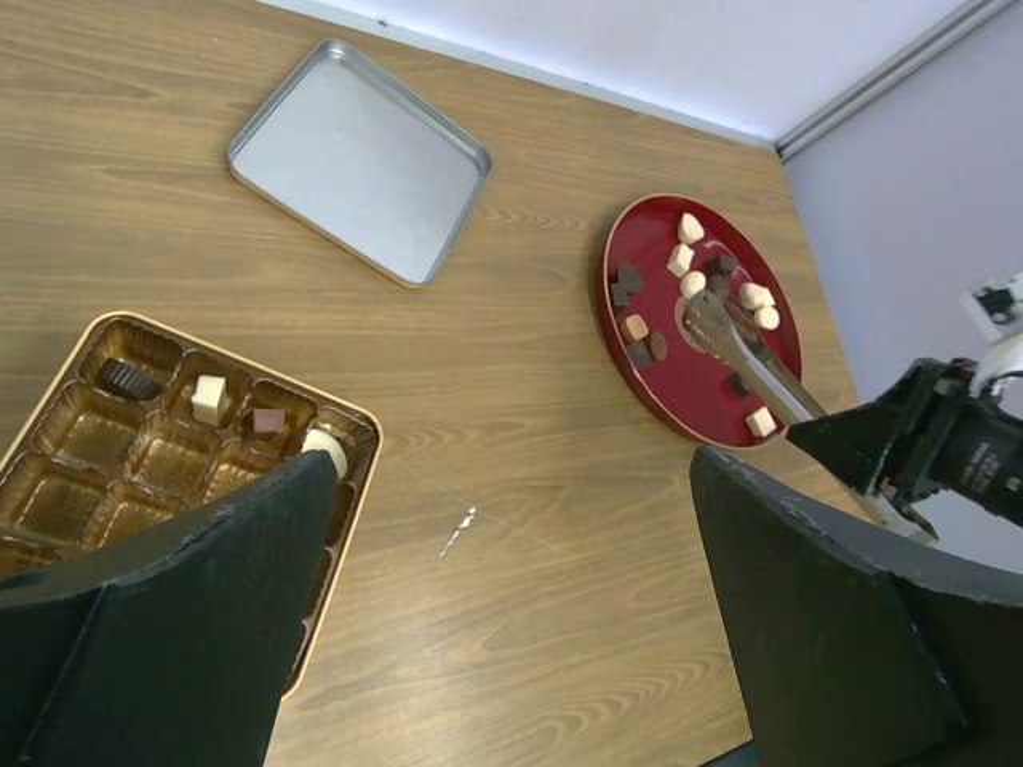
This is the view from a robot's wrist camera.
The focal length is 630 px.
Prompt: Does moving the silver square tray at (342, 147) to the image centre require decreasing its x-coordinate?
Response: no

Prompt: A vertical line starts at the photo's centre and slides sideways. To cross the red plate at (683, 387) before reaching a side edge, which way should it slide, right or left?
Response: right

